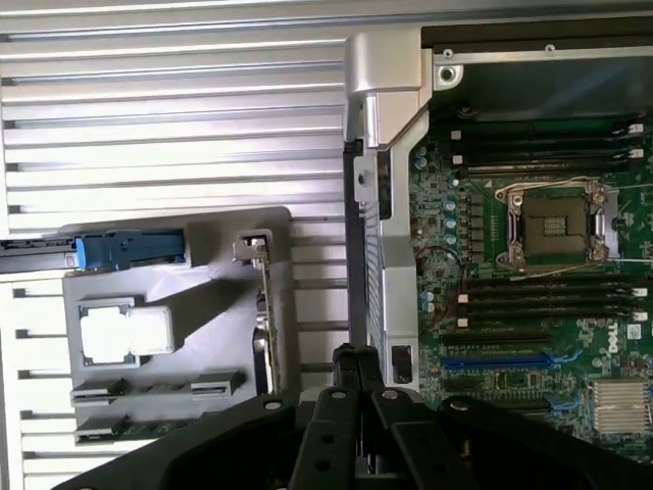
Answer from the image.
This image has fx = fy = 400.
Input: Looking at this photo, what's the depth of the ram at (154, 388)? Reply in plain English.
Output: It's roughly 36.3 cm from the lens.
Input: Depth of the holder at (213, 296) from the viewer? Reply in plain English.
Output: About 32.8 cm.
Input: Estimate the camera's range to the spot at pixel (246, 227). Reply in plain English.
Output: I'd say 36.4 cm.
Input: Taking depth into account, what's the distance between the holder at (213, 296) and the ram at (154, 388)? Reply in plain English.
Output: approx 11.4 cm
